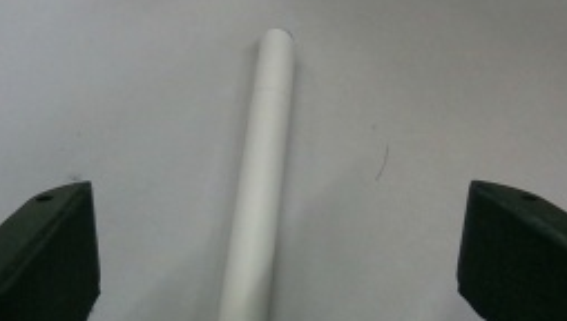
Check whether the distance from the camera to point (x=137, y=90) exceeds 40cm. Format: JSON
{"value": false}

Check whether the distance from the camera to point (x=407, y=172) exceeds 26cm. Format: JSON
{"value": false}

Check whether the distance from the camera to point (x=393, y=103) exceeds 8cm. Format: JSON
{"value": true}

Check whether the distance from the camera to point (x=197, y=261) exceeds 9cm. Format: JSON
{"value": true}

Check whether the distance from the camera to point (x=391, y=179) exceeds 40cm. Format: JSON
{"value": false}

